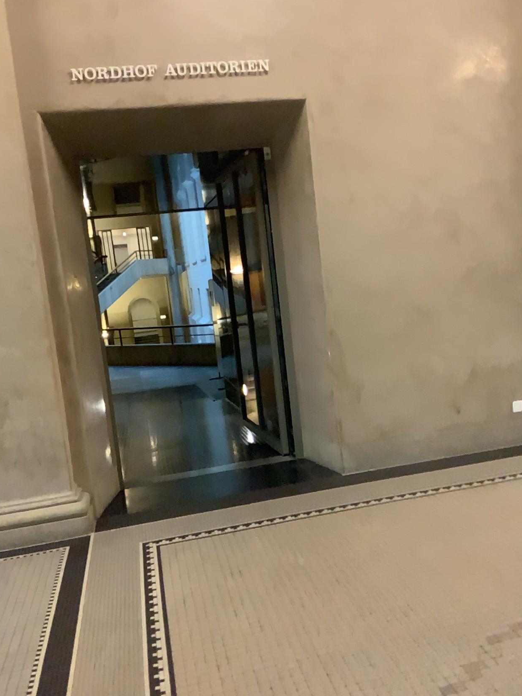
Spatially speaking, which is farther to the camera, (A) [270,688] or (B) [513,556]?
(B) [513,556]

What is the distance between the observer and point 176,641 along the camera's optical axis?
2.87 m

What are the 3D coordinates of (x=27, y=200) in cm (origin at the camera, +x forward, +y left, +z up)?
(424, 148, 94)

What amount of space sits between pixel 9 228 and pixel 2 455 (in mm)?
1439

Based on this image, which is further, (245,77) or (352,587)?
(245,77)

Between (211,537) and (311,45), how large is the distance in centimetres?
339

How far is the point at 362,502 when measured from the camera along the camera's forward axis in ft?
14.0

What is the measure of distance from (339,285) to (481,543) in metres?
2.06

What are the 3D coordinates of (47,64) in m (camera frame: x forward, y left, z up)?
(4.26, 1.37, 1.81)

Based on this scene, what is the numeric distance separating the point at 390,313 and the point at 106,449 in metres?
2.31

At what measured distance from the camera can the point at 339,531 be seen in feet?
12.6

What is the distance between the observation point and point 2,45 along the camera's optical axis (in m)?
4.09

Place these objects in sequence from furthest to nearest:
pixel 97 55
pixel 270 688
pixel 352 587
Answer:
pixel 97 55, pixel 352 587, pixel 270 688

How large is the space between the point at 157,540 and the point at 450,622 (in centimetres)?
186

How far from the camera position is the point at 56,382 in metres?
4.34

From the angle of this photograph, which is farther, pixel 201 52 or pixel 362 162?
pixel 362 162

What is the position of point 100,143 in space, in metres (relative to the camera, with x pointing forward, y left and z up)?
(4.95, 1.19, 1.52)

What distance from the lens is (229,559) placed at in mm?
3632

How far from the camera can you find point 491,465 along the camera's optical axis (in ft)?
15.5

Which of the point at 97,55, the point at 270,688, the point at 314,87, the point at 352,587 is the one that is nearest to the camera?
the point at 270,688

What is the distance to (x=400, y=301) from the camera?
16.2 feet

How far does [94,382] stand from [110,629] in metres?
2.17

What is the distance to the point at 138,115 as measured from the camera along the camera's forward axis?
4468 millimetres
